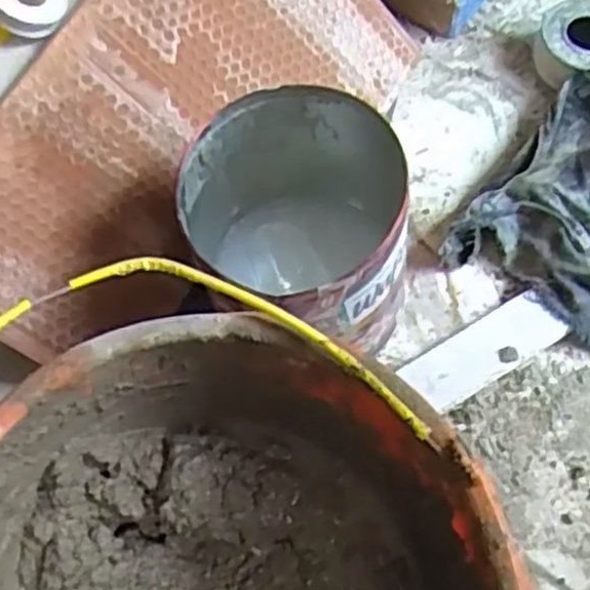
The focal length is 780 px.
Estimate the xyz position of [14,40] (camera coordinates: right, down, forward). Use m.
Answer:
(-0.193, -0.177, 0.556)

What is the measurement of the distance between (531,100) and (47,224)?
0.425 m

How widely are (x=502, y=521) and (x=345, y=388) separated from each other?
0.102 meters

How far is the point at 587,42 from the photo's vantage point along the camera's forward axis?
669 millimetres

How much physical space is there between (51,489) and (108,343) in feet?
0.287

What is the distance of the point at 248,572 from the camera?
461 millimetres

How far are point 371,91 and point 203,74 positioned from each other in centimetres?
15.9

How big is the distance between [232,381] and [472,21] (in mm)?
475

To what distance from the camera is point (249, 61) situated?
60.4cm

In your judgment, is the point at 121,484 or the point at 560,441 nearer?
the point at 121,484

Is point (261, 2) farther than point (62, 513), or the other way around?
point (261, 2)

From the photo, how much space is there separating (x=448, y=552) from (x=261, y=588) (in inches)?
4.44

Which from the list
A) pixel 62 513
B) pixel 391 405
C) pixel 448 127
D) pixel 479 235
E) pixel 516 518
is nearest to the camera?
pixel 391 405

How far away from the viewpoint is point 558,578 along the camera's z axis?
1.720 ft

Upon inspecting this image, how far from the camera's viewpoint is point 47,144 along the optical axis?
532mm

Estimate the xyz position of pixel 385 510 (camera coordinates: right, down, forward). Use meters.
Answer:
(0.051, 0.121, 0.438)

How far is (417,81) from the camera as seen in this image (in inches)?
27.69

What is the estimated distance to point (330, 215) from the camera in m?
0.602

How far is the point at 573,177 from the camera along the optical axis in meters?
0.658

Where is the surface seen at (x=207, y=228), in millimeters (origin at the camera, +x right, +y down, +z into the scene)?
(-63, -48, 572)

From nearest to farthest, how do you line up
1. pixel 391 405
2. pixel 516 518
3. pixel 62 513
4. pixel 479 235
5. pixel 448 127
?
pixel 391 405 < pixel 62 513 < pixel 516 518 < pixel 479 235 < pixel 448 127

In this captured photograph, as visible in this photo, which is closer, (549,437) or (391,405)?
(391,405)

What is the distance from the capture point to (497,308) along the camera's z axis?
59.6 cm
